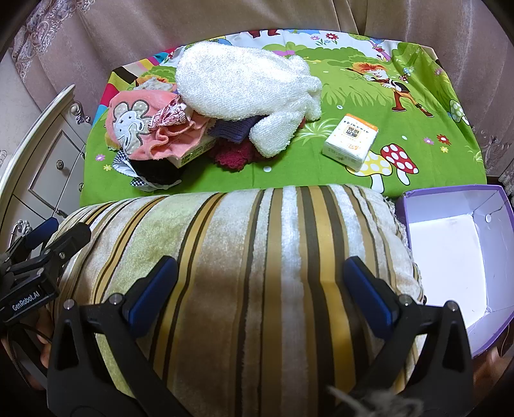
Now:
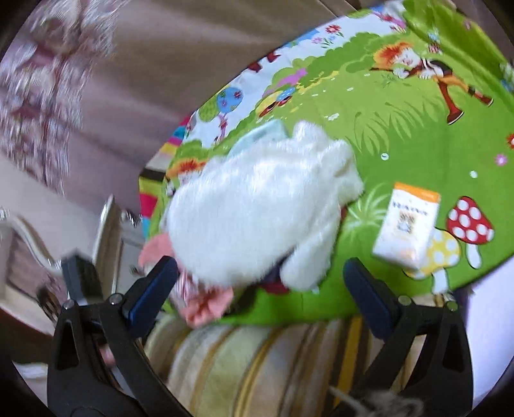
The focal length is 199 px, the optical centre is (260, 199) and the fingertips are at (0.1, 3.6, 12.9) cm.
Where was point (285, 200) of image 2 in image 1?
[276, 80]
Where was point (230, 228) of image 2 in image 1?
[232, 76]
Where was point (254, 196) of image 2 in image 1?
[255, 69]
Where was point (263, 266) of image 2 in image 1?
[246, 111]
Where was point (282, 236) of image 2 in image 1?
[267, 98]
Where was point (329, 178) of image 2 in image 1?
[304, 89]
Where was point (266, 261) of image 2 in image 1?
[250, 109]
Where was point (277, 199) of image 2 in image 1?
[271, 77]
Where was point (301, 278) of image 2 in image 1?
[270, 136]
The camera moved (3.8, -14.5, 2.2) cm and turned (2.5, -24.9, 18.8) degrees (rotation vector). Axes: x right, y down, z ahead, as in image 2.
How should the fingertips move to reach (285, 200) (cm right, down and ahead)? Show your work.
Match in image 1: (276, 80)
Lens distortion: too large to triangulate
Estimated depth ≈ 17.0 cm
Right of the camera = (x − centre x) × depth ÷ focal length = (285 − 260) × 17.0 ÷ 199 = 2.1 cm
Down from the camera = (y − centre y) × depth ÷ focal length = (200 − 199) × 17.0 ÷ 199 = 0.1 cm
Offset = (right, down, depth) − fingertips = (2.1, 0.1, 17.0) − (0.1, 3.6, 12.9) = (2.0, -3.5, 4.1) cm
Would the fingertips close on that exact spot? no
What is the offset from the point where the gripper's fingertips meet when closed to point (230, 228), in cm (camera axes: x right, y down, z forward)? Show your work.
Match in image 1: (232, 76)
Lens distortion: too large to triangulate
Estimated depth ≈ 16.8 cm
Right of the camera = (x − centre x) × depth ÷ focal length = (230 − 260) × 16.8 ÷ 199 = -2.5 cm
Down from the camera = (y − centre y) × depth ÷ focal length = (228 − 199) × 16.8 ÷ 199 = 2.4 cm
Offset = (right, down, depth) − fingertips = (-2.5, 2.4, 16.8) − (0.1, 3.6, 12.9) = (-2.6, -1.2, 3.9) cm
Would the fingertips close on that exact spot? no
